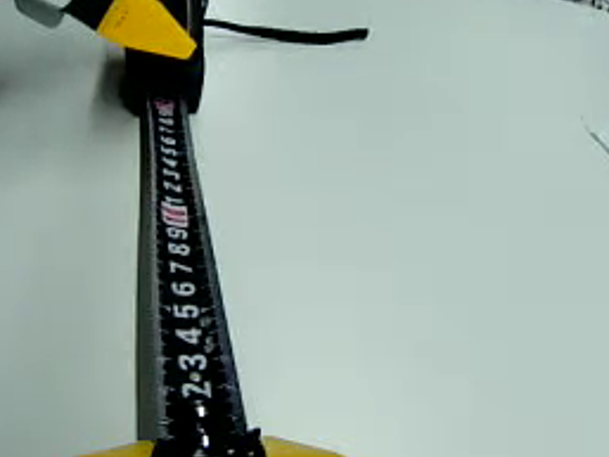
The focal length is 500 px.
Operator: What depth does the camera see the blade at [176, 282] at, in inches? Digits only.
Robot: 6.4
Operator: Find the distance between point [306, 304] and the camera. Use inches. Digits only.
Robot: 7.4
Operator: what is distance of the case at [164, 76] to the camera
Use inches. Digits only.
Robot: 10.0
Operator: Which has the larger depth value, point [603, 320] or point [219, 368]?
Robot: point [603, 320]
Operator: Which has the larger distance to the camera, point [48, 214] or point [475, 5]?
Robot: point [475, 5]
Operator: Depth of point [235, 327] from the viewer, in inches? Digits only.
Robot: 6.9
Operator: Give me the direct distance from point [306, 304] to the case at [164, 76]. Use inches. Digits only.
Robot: 5.9
